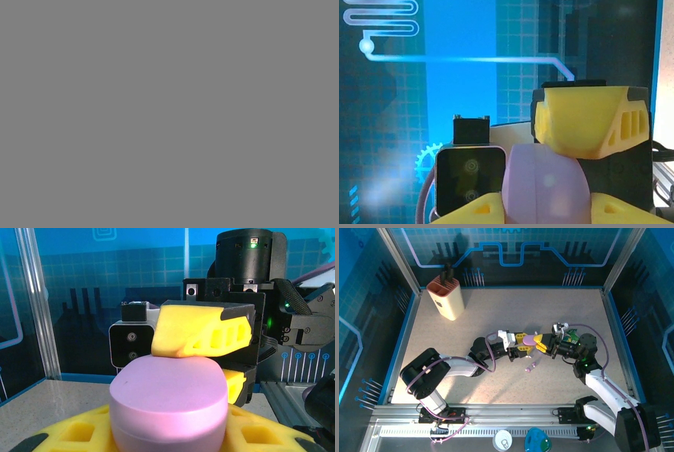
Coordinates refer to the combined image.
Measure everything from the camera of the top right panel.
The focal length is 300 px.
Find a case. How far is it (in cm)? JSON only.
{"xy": [546, 212], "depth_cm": 7.8}
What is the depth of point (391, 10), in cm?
77.4
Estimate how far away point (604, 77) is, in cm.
79.0
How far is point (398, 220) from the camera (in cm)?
85.9
